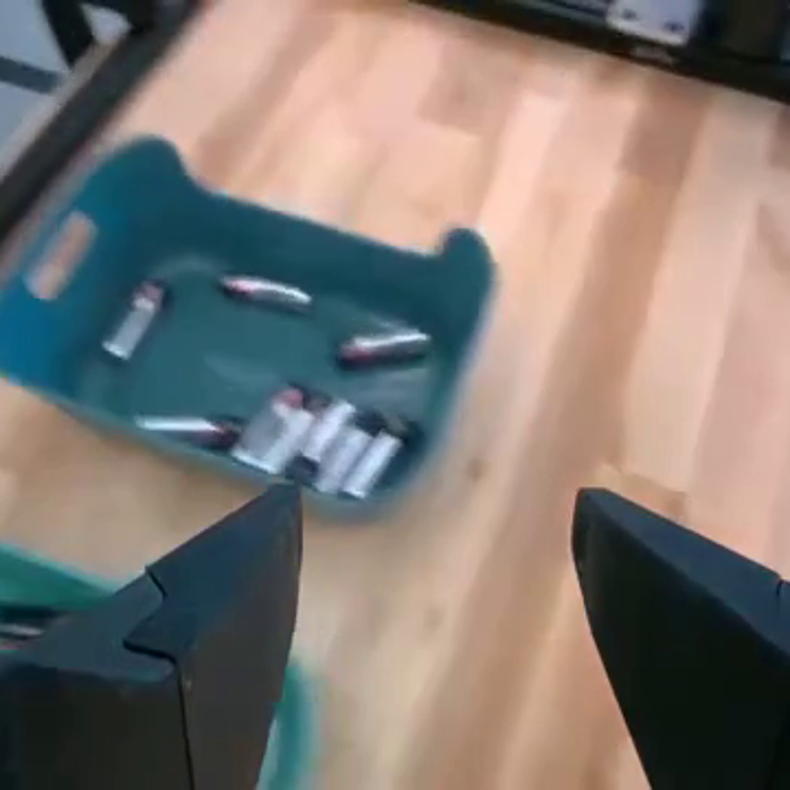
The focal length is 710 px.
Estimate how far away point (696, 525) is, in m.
0.340
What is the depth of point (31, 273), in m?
0.321
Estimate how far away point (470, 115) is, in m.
0.457
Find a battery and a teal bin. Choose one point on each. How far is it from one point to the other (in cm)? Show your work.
Battery: pixel (145, 303), depth: about 38.0 cm
Teal bin: pixel (170, 233), depth: about 38.5 cm
Offset in the image plane: about 4.0 cm
Depth offset = 38.5 - 38.0 = 0.5 cm
Distance = sqrt(offset in the image plane^2 + depth offset^2) = sqrt(4.0^2 + 0.5^2) = 4.0 cm
